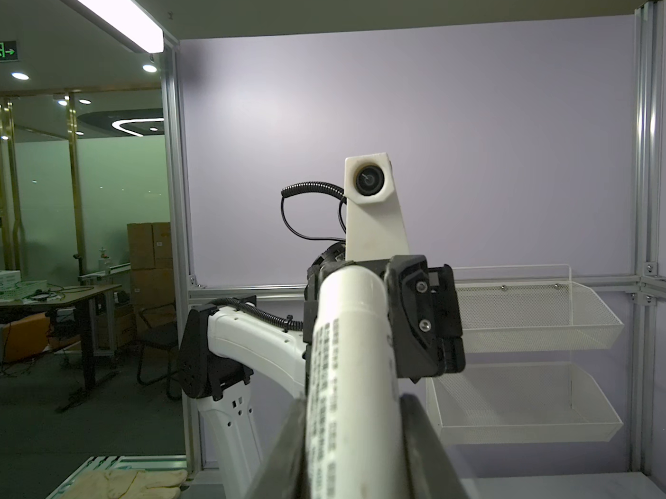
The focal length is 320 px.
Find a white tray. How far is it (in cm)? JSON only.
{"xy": [539, 402], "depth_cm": 69.9}
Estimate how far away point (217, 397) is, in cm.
43.3
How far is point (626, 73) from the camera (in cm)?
69.5
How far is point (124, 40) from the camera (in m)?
0.63
